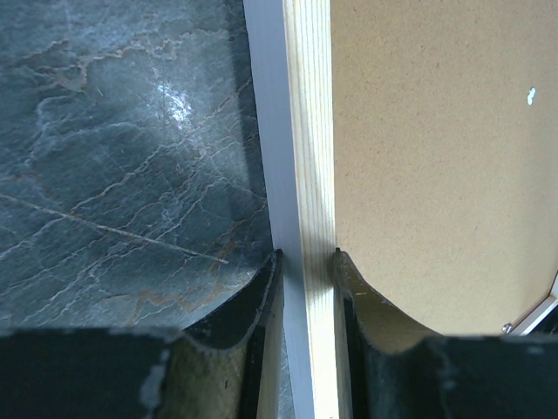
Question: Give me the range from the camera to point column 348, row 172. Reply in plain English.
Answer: Point column 348, row 172 sits about 14.8 cm away.

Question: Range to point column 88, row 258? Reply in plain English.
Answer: About 11.3 cm.

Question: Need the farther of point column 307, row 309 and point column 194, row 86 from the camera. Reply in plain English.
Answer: Point column 194, row 86 is the farther one.

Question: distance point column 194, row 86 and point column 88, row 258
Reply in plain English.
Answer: Estimated: 5.8 cm.

